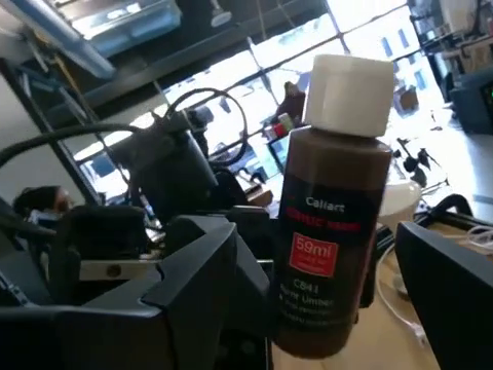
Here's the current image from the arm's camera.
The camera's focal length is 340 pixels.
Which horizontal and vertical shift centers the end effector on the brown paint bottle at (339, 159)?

The offset is 0.2 cm right and 2.8 cm up.

